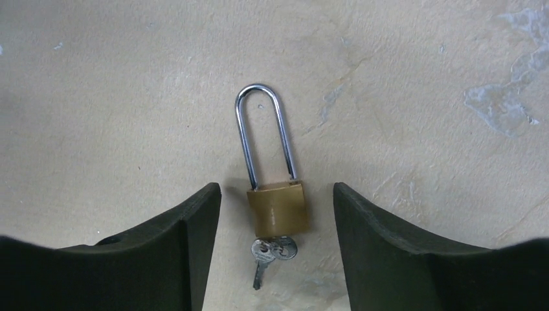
Query: The padlock: how wide? No need to be exact.
Result: 25 millimetres.
Query: What's the real length of the padlock, longest dimension?
(A) 44 millimetres (B) 274 millimetres (C) 149 millimetres (D) 81 millimetres
Result: (D) 81 millimetres
Query: I'm wondering how far the silver key located at (261, 253) is from the shackle located at (256, 87).
(A) 46 millimetres (B) 94 millimetres
Result: (B) 94 millimetres
